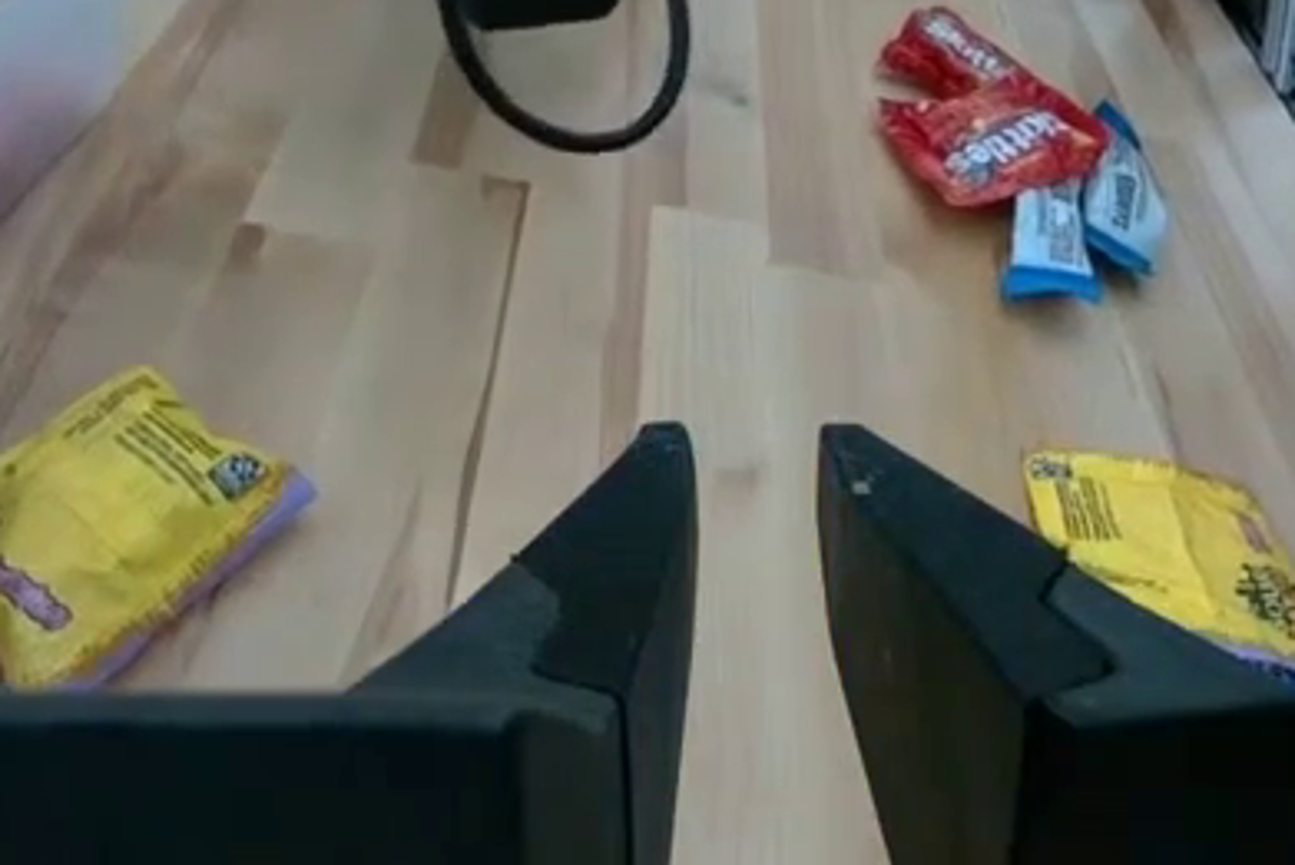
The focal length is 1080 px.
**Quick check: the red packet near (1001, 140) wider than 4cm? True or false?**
True.

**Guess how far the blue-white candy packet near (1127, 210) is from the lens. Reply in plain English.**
Roughly 41.6cm.

